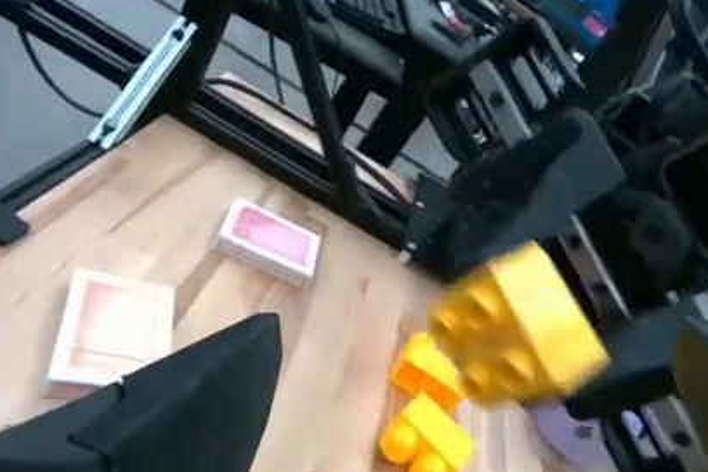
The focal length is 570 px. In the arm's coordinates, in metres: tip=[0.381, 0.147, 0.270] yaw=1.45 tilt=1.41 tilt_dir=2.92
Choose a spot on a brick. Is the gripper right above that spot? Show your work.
Brick: at (517, 327)
Going straight down, the gripper lands: below the image
Error right in the image ≈ 0.017 m
Error up in the image ≈ 0.021 m
Image right, in the arm's axes = (cos(yaw), sin(yaw)) = (cos(1.45), sin(1.45)) = (0.121, 0.993)
Image up, in the arm's axes = (-sin(yaw), cos(yaw)) = (-0.993, 0.121)
Move = error right × image right + error up × image up = 0.017 × (0.121, 0.993) + 0.021 × (-0.993, 0.121) = (-0.019, 0.019) m
Target = tip + move = (0.381, 0.147) + (-0.019, 0.019) = (0.362, 0.166) m
Distance to move = √((-0.019)² + 0.019²) = 0.027 m
Lined up (within 0.02 m)? 0.027 ≥ 0.02, so no
